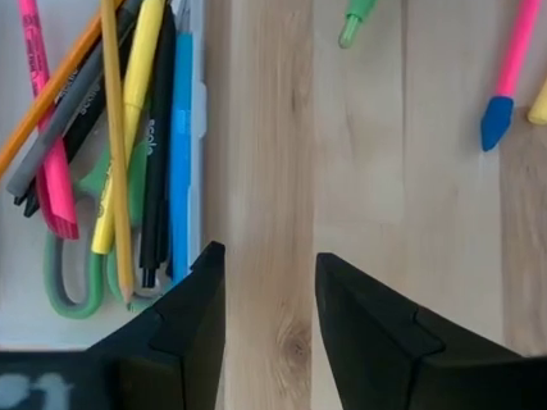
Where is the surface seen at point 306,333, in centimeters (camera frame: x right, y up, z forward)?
(1.6, -6.4, 20.9)

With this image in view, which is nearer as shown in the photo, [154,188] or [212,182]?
[154,188]

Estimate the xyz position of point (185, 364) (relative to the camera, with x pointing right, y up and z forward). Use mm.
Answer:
(-13, -22, 58)

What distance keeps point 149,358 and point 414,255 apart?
0.566 feet

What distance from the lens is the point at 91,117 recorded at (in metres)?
0.21

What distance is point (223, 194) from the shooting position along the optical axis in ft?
0.71

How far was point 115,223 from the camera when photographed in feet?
0.64

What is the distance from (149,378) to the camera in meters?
0.04

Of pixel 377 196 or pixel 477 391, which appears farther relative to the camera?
pixel 377 196

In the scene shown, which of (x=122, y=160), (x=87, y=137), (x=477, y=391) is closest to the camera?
(x=477, y=391)

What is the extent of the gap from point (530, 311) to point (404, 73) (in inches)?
5.01

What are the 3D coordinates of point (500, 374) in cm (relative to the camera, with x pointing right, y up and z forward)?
(2.3, -1.8, 4.5)

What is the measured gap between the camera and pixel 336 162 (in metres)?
0.21

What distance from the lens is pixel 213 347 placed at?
0.265 ft

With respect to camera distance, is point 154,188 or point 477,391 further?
point 154,188

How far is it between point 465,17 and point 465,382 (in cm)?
21.0

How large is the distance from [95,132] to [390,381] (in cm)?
20.1

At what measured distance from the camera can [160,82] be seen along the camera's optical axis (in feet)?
0.67

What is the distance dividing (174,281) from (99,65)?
11.7 centimetres

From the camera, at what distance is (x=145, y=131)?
0.672 feet

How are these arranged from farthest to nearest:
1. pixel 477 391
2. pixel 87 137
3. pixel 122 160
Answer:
1. pixel 87 137
2. pixel 122 160
3. pixel 477 391

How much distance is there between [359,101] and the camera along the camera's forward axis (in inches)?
8.42

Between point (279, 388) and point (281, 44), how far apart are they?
0.18m
